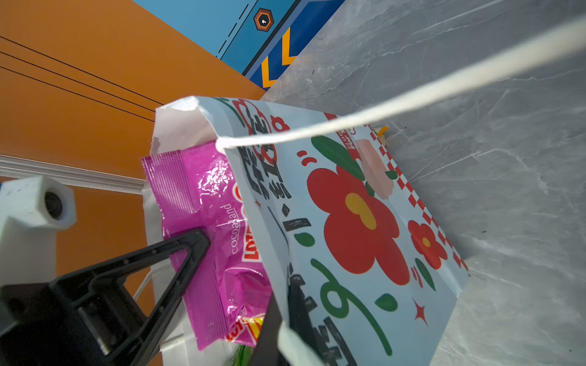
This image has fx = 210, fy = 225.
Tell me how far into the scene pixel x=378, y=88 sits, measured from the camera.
about 35.9 cm
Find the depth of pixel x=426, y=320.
about 13.4 cm
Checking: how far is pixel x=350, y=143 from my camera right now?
about 20.1 cm
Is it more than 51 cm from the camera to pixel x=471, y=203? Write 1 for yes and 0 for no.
0
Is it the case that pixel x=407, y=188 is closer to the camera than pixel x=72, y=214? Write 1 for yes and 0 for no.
0
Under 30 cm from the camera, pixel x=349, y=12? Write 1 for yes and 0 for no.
0
